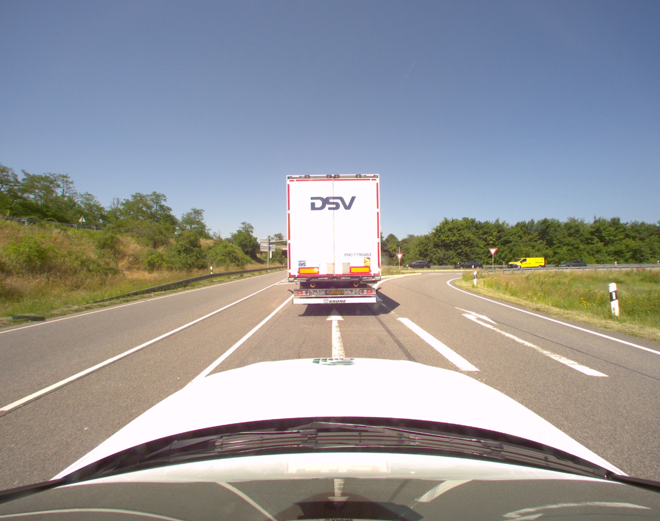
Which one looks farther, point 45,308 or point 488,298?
point 488,298

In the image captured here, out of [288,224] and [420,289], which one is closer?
[288,224]

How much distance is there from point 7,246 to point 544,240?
77045mm

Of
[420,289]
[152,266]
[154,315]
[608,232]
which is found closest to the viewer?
[154,315]

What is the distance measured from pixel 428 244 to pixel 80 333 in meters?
55.1

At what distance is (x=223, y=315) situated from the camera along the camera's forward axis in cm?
751

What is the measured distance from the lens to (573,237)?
166 feet

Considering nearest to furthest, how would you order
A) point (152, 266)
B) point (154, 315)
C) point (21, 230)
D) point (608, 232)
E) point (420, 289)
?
point (154, 315)
point (420, 289)
point (21, 230)
point (152, 266)
point (608, 232)

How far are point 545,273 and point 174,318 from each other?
36301mm

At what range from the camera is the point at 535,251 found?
163 feet

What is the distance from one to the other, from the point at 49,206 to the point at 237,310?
36.0 metres

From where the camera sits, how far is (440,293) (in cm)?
1268

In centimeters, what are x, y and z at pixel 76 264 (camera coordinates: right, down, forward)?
(-1496, 24, 1512)

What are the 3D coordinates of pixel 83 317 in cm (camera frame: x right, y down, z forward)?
(-736, 168, 765)

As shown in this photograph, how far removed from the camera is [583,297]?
10.8 m

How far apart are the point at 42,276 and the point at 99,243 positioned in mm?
9014

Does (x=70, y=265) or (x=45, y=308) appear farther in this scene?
(x=70, y=265)

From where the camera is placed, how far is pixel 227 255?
3481cm

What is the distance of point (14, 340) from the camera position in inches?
213

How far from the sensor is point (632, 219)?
54470 millimetres

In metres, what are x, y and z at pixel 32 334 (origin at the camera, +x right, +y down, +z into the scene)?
(-6.75, 1.65, 5.80)

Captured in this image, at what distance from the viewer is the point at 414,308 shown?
8259 millimetres

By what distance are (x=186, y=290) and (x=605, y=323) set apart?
17.4m
